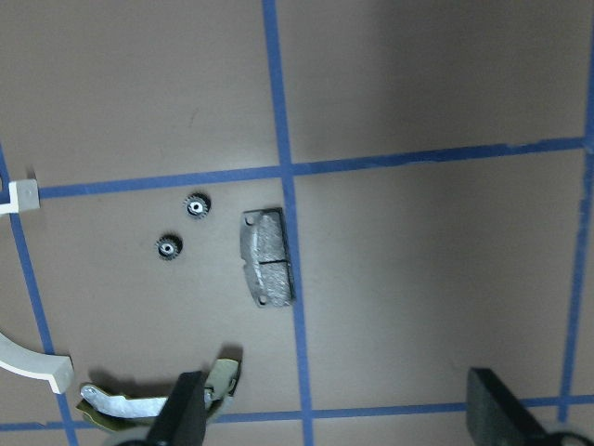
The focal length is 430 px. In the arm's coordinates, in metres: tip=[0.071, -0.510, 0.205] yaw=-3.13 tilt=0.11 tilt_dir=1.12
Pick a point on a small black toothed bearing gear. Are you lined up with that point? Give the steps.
Small black toothed bearing gear: pixel (170, 245)
Spot straight below the gripper: (327, 239)
Error right in the image ≈ -0.135 m
Error up in the image ≈ -0.001 m
Image right, in the arm's axes = (cos(yaw), sin(yaw)) = (cos(-3.13), sin(-3.13)) = (-1.000, -0.012)
Image up, in the arm's axes = (-sin(yaw), cos(yaw)) = (0.012, -1.000)
Move = error right · image right + error up · image up = -0.135 · (-1.000, -0.012) + (-0.001) · (0.012, -1.000) = (0.135, 0.003) m
Goal = tip + move = (0.071, -0.510) + (0.135, 0.003) = (0.206, -0.507) m
Distance to move = √(0.135² + 0.003²) = 0.135 m
Lined up (within 0.02 m)? 0.135 ≥ 0.02, so no
